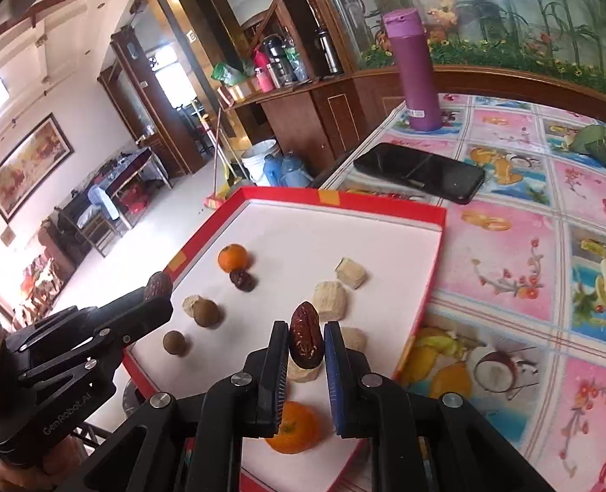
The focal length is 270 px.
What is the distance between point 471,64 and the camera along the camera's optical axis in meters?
0.784

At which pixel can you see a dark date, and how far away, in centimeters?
(243, 281), 23.5 centimeters

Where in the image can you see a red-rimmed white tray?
[435, 249]

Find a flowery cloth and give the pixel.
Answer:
[543, 275]

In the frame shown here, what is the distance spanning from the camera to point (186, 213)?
2455mm

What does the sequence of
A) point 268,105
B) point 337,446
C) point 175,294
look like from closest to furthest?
point 337,446
point 175,294
point 268,105

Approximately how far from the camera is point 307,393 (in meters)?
0.161

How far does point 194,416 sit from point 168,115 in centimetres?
378.2

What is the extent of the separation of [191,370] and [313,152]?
154.5cm

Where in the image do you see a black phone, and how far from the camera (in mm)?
(420,171), 289 mm

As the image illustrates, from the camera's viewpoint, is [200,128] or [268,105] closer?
[268,105]

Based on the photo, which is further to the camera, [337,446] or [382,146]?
[382,146]

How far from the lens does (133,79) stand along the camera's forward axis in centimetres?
241.5

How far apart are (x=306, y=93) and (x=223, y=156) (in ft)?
3.883

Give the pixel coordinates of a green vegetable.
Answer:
[603, 145]

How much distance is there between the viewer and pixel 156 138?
126.51 inches

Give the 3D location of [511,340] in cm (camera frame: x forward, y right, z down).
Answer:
(13.5, 14.7, 6.4)

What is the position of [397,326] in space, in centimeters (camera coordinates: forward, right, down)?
(17.6, 6.8, 5.7)

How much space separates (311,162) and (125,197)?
310.1cm

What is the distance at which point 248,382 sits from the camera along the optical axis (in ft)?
0.229

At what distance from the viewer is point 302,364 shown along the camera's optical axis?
4.13 inches

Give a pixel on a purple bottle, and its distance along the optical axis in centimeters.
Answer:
(418, 72), 32.7 centimeters

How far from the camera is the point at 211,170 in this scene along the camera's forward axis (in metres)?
3.133
